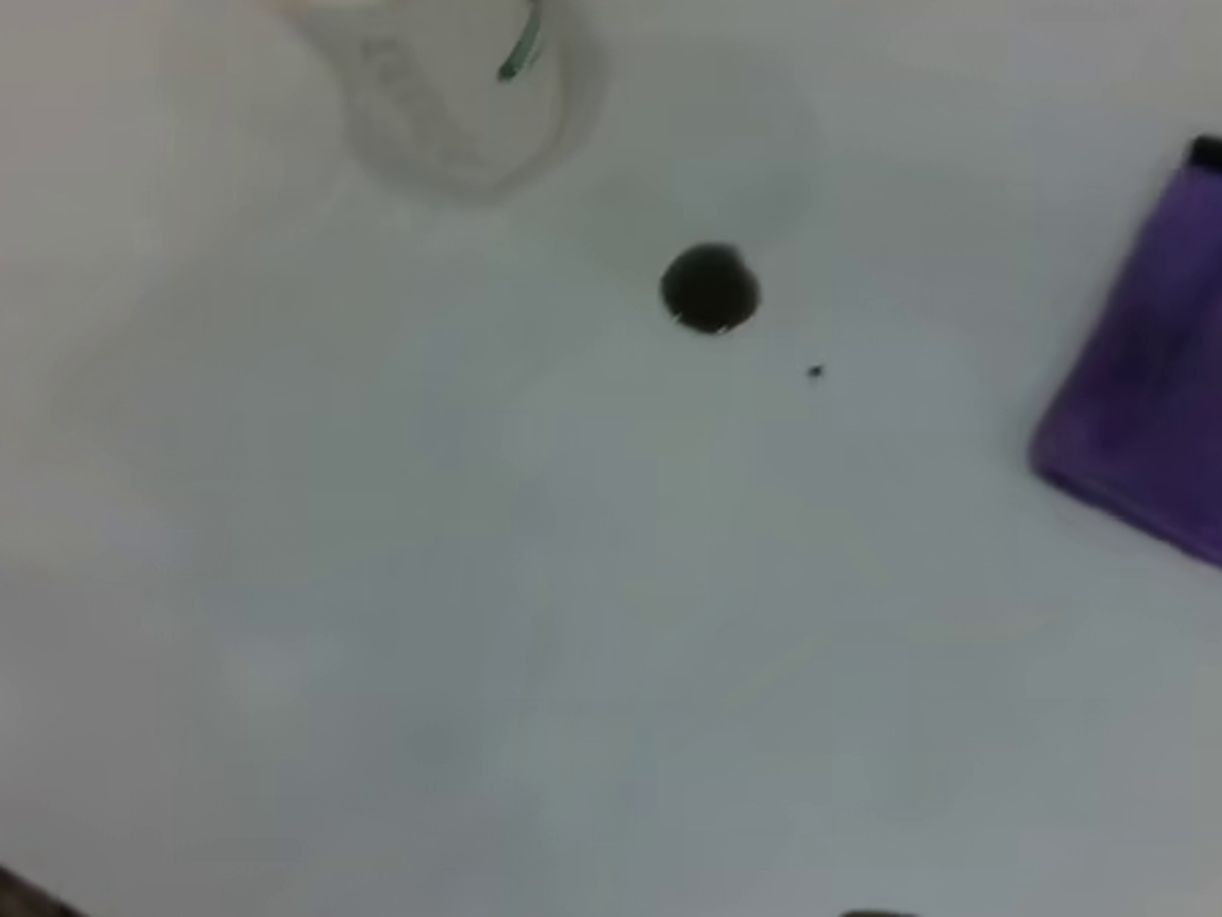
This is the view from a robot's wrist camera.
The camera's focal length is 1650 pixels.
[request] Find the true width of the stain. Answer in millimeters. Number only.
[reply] 30
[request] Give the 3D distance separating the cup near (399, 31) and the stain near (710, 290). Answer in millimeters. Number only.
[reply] 126
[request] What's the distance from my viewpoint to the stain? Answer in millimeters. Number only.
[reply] 520
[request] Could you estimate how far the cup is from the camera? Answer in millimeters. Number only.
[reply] 447
